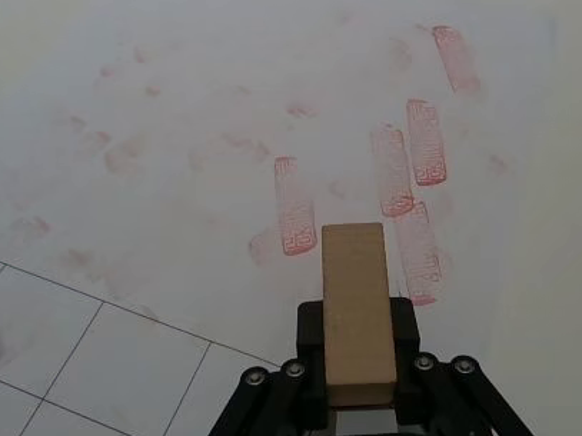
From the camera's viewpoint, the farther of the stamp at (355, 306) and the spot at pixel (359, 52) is the spot at pixel (359, 52).
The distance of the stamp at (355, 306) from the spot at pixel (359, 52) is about 12.6 cm.
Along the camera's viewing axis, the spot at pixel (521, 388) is 17.0 cm out.
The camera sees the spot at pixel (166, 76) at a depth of 24.1 cm.
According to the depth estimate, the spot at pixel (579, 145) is 21.0 cm from the camera.
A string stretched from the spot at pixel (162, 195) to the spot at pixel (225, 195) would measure 2.3 cm.
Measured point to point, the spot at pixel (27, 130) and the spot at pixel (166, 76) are 5.8 cm apart.
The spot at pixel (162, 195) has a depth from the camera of 21.5 cm.
